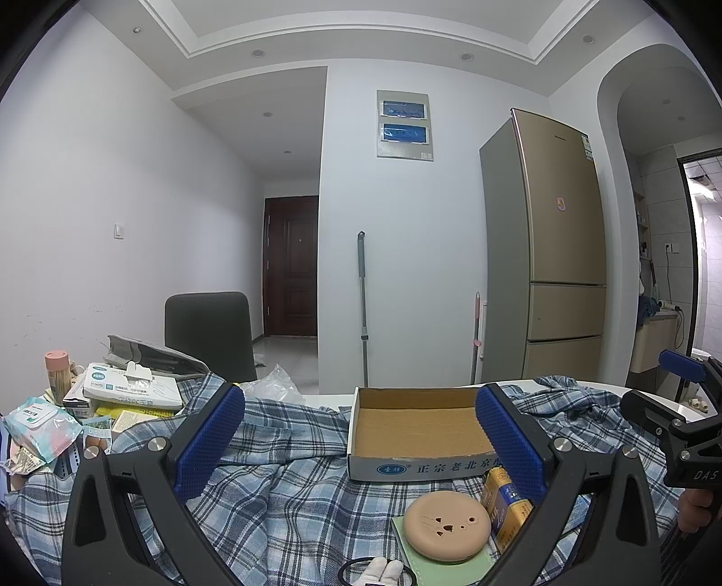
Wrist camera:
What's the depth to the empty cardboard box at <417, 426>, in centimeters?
38.7 cm
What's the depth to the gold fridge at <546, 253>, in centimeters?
96.8 cm
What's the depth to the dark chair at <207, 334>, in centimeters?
92.4 cm
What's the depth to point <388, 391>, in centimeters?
43.8 cm
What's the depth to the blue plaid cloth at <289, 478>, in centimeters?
26.3 cm
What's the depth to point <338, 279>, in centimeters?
146.7 cm
